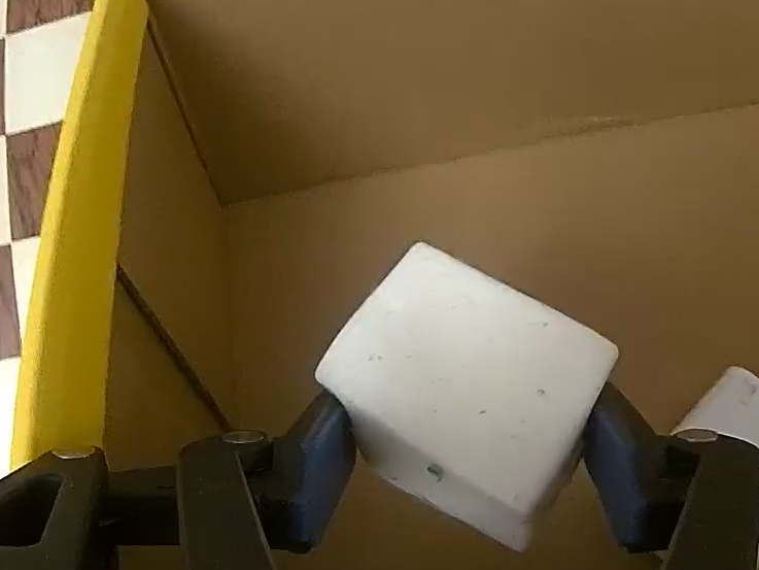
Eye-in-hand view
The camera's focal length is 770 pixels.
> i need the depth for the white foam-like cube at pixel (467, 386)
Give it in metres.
0.134 metres.
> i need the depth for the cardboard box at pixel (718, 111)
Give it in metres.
0.307 metres.
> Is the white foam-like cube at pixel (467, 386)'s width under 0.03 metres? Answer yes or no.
No.
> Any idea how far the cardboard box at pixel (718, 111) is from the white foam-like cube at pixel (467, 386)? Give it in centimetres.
21.4 centimetres.
